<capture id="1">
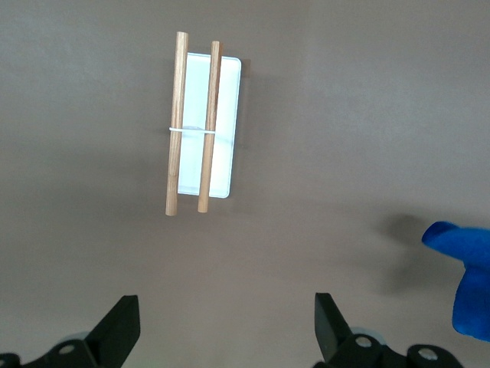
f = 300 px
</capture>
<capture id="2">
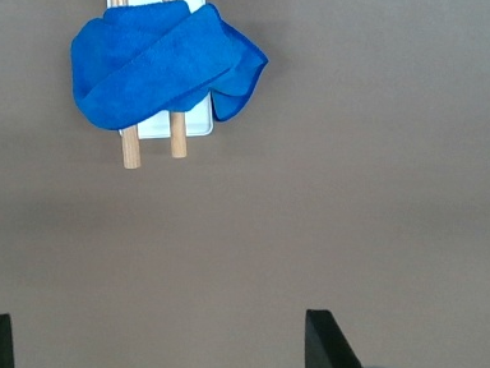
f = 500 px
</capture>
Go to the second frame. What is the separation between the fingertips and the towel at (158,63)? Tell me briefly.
Distance is 27.7 cm.

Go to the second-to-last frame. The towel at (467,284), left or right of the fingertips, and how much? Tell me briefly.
Maybe 30.7 cm to the right.

